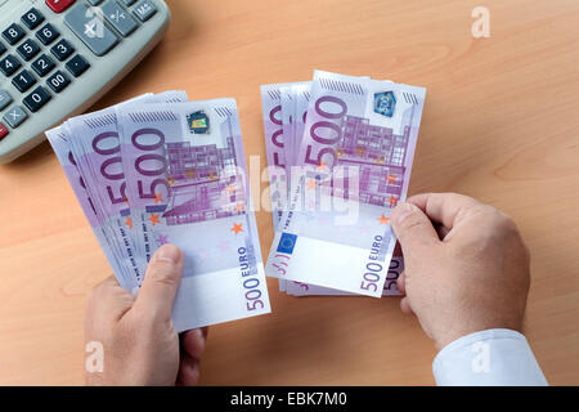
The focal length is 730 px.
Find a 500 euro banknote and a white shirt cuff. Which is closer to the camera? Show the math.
500 euro banknote: at (194, 205), depth ≈ 53.5 cm
White shirt cuff: at (488, 361), depth ≈ 48.4 cm
Comparison: 48.4 < 53.5
Closer: white shirt cuff
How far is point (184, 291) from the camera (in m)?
0.52
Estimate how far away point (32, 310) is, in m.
0.53
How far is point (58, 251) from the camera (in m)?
0.54
